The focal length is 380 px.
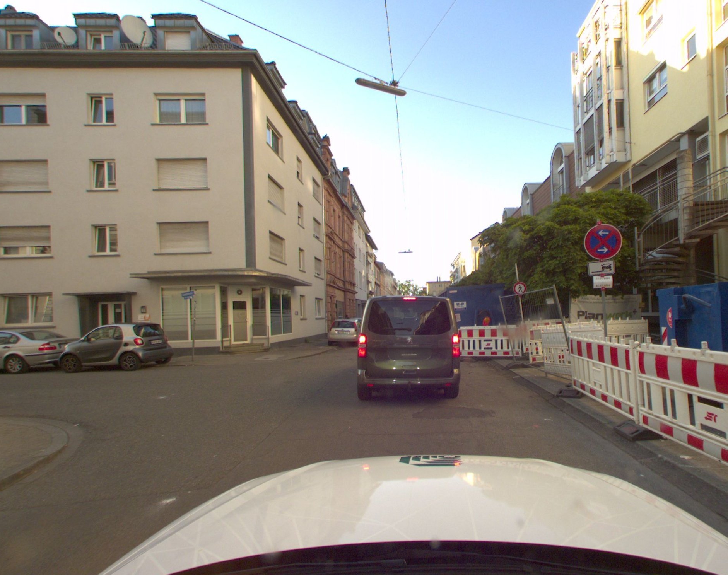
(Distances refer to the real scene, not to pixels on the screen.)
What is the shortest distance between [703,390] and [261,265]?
55.5ft

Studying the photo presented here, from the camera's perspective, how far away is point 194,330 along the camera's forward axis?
1721 cm

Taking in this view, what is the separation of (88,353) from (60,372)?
1.67 m

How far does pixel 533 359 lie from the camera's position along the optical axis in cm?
958

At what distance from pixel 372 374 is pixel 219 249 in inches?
507

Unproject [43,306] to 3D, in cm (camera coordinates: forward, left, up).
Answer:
(1857, 1343, -92)

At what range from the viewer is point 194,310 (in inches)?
598

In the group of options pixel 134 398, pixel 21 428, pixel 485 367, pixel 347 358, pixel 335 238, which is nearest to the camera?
pixel 21 428

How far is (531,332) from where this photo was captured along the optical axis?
9.64 meters

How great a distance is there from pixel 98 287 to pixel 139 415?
13037 mm

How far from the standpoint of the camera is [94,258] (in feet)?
59.0

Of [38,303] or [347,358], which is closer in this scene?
[347,358]

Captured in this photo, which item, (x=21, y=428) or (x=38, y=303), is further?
(x=38, y=303)

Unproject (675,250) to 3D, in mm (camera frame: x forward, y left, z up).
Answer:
(8780, -8214, 999)

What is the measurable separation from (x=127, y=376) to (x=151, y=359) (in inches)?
68.3

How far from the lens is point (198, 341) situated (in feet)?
56.3

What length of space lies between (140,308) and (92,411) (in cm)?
1081

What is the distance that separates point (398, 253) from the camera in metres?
34.9

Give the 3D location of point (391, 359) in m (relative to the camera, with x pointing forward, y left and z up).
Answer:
(6.37, -0.50, -1.23)

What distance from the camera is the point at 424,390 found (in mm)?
6384

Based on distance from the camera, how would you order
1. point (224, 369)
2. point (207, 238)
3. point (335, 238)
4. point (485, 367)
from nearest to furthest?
point (485, 367)
point (224, 369)
point (207, 238)
point (335, 238)

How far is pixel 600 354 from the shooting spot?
15.9ft

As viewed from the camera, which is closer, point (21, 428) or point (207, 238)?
point (21, 428)
